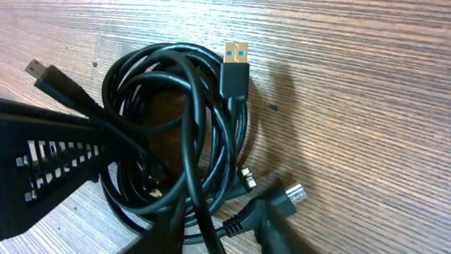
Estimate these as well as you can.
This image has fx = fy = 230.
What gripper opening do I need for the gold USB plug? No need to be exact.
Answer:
1 centimeter
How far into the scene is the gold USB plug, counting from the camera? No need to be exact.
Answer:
11 centimeters
